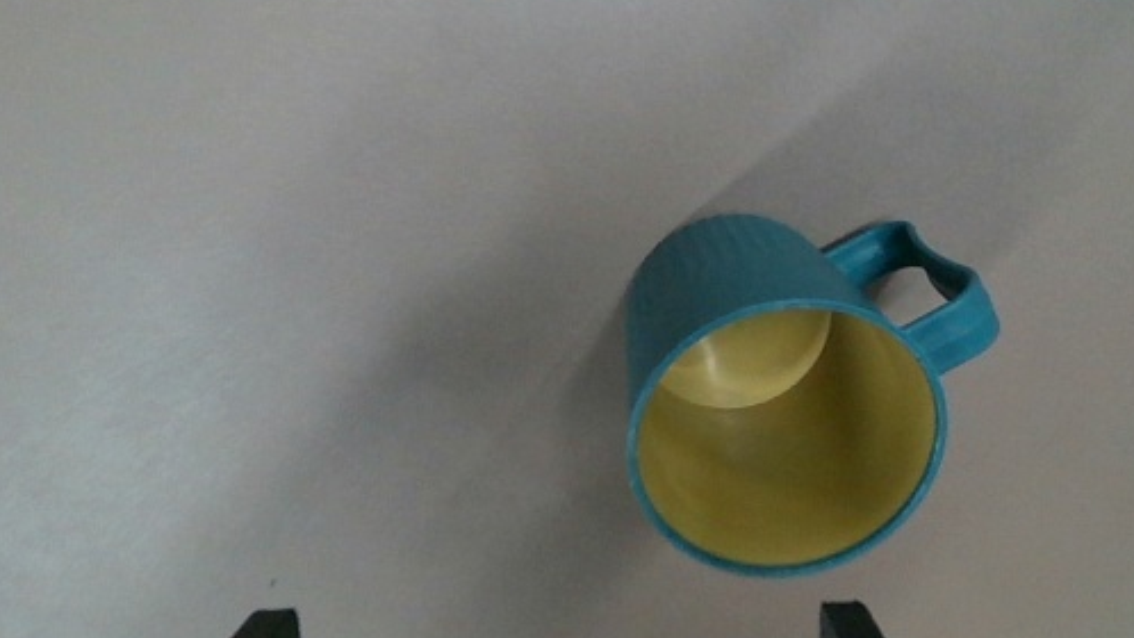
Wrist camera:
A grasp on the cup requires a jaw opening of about 8cm.
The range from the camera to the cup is 31cm.
